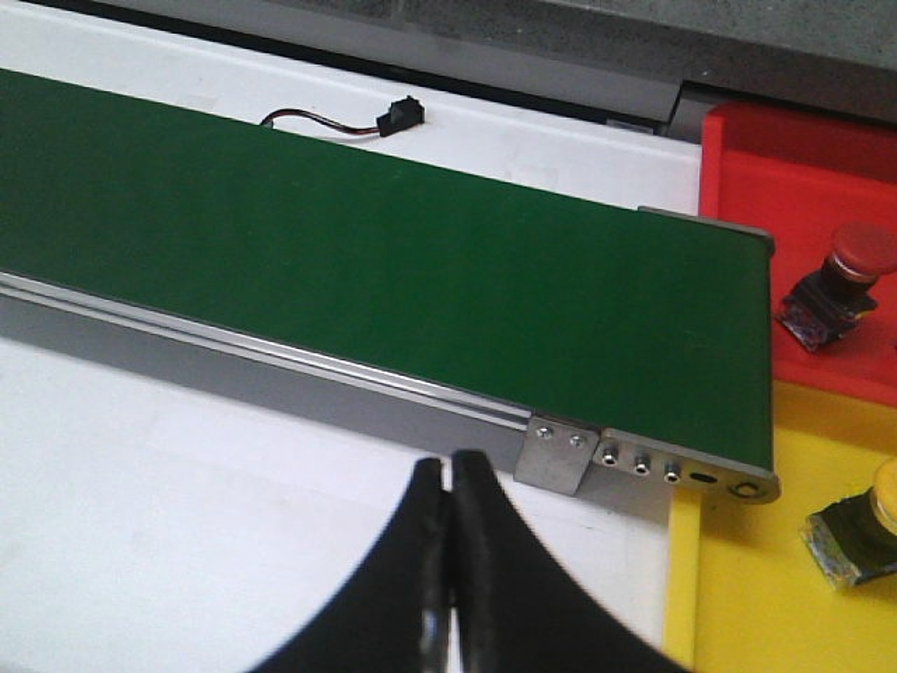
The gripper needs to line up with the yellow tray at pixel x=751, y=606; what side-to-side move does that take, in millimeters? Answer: 147 right
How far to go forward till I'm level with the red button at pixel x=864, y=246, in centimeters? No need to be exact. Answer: 27
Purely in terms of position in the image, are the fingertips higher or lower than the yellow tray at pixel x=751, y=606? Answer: higher
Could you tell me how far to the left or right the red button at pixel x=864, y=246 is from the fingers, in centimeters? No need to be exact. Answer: 23 right
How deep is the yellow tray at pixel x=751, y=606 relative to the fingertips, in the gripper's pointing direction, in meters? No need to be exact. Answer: 0.16
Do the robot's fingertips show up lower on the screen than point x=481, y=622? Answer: no
